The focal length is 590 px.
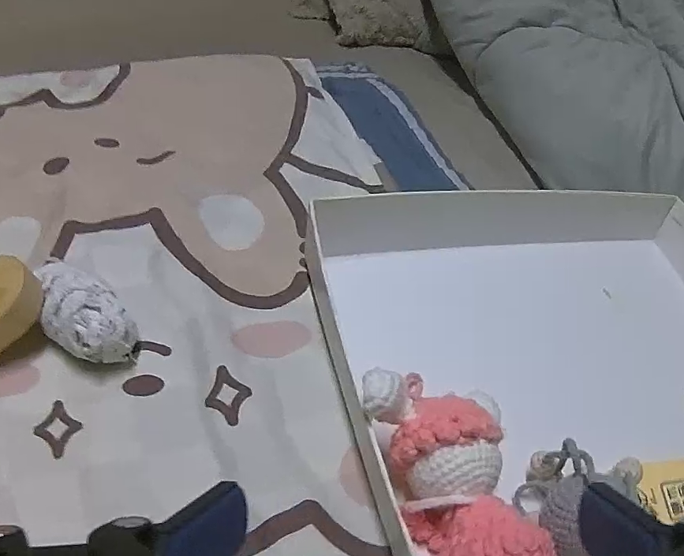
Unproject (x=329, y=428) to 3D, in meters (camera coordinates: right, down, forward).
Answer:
(-0.008, 0.081, 0.310)

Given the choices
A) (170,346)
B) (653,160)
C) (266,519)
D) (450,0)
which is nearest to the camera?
(266,519)

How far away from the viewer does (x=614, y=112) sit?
502mm

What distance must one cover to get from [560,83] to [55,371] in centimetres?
51.2

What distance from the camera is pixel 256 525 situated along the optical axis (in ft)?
0.861

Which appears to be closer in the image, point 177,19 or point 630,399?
point 630,399

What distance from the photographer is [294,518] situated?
26.7cm

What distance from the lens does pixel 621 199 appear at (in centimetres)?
42.7

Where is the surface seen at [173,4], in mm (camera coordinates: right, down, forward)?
(-245, -390, 747)

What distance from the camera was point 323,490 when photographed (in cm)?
28.2

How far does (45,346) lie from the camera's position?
1.060ft

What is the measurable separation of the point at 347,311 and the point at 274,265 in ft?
0.211

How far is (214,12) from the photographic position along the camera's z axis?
29.34 inches

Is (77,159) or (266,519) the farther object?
(77,159)

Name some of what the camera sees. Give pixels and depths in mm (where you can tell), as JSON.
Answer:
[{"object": "pink crochet doll", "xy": [462, 489], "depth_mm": 249}, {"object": "grey crochet toy", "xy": [561, 513], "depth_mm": 240}, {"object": "bear blanket", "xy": [139, 173], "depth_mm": 446}, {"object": "white box", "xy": [328, 284]}, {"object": "white knit mouse", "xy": [87, 311], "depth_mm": 303}]

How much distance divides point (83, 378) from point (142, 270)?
0.088m

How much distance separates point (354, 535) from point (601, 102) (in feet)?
1.501

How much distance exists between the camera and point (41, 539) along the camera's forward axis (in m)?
0.239
